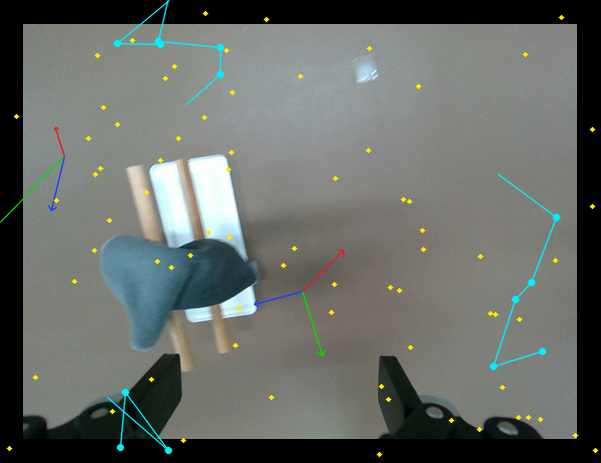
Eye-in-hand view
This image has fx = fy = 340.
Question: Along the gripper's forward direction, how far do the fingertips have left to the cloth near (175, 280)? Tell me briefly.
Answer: 6.5 inches from the fingertips.

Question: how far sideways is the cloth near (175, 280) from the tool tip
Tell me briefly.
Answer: About 4.5 inches to the left, I think.

